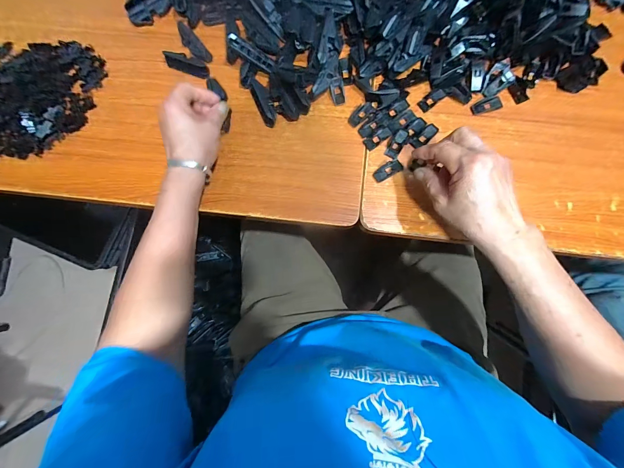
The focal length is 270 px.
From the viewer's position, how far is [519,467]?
167 mm

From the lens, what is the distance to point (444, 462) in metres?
0.177

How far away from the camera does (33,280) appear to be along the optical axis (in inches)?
39.10

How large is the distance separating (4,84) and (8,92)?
0.023 meters

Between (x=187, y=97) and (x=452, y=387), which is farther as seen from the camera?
(x=187, y=97)

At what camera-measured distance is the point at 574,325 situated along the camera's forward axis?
253mm

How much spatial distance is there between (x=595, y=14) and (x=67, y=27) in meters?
0.833

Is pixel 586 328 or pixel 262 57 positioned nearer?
pixel 586 328

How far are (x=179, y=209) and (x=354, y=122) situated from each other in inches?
10.38

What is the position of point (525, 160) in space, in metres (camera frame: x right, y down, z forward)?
(0.296, -0.102, 0.382)

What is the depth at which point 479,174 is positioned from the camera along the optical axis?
10.36 inches

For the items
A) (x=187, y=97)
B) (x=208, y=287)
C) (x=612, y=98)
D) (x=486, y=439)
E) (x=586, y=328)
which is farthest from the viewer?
(x=208, y=287)

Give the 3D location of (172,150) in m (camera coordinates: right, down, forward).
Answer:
(-0.167, -0.100, 0.329)

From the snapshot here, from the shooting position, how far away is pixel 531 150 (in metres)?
0.382

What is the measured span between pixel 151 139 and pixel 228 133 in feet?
0.402

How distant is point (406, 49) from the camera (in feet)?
1.245

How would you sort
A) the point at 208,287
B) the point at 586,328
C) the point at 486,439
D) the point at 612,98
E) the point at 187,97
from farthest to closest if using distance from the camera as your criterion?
the point at 208,287, the point at 612,98, the point at 187,97, the point at 586,328, the point at 486,439

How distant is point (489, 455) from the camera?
0.579 ft

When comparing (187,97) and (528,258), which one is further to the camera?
(187,97)

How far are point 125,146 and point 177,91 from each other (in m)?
0.150

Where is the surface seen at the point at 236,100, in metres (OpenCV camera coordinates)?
(-0.114, -0.203, 0.416)

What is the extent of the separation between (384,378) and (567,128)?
1.403 feet

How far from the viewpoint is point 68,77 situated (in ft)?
1.401
